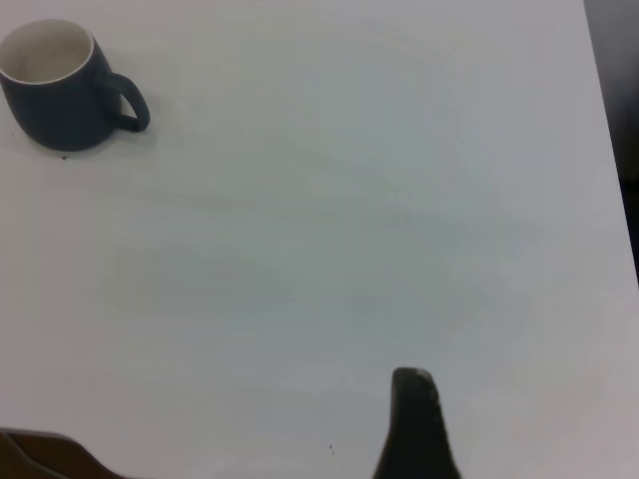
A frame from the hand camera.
camera range to the surface at (130,252) ... 510 mm
distance between the grey cup at (61,101) and the surface at (498,256) ... 384 mm
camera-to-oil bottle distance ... not in this picture
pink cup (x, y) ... pink cup not visible
